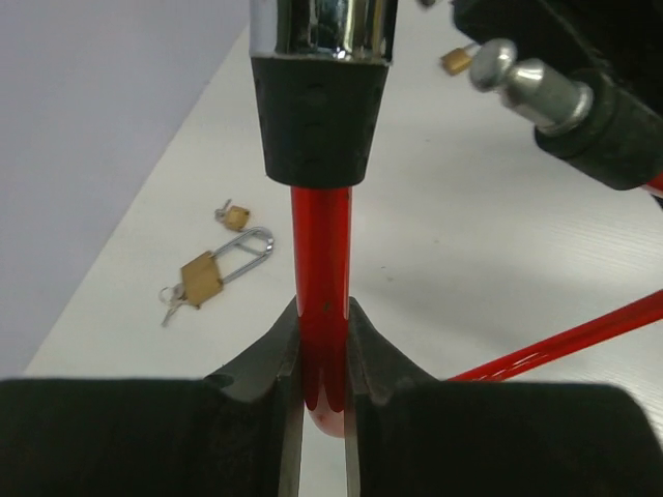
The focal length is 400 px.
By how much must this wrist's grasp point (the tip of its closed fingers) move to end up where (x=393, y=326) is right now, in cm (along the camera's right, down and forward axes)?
(6.2, 5.3, 24.7)

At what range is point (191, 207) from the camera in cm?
56.2

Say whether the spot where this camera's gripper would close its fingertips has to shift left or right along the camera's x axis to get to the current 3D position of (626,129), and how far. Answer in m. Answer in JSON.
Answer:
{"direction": "right", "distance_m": 0.062}

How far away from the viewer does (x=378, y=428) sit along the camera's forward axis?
4.7cm

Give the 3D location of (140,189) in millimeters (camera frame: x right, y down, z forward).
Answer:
(-298, -99, 615)

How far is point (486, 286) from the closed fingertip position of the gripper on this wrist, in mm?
274

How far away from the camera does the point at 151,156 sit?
2.021 ft

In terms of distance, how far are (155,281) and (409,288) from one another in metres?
0.336

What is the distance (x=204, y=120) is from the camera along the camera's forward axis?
0.626m

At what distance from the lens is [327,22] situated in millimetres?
63

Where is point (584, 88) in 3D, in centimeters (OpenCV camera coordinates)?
(4.8, -3.2, 7.7)

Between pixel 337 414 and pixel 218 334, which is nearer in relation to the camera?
pixel 337 414

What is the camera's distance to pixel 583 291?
34.8cm

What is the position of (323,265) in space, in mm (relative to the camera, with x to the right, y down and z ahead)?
(-2, 3, 91)

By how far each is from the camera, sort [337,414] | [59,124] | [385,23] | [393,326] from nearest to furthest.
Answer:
[385,23] → [337,414] → [393,326] → [59,124]

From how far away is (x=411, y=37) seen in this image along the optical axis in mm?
541

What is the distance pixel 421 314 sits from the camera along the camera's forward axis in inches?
15.41

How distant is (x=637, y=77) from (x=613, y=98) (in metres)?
0.044

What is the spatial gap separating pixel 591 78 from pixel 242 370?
0.297 ft

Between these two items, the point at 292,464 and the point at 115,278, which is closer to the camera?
the point at 292,464

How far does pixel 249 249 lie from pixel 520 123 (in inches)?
13.42

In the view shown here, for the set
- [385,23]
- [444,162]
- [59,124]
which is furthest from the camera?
[59,124]

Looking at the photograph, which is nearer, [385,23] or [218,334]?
[385,23]

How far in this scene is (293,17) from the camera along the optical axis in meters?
0.062

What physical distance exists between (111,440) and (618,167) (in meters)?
0.100

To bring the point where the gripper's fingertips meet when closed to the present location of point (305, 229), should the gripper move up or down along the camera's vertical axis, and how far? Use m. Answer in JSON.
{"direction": "up", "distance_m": 0.024}

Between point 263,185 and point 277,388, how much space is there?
48.0cm
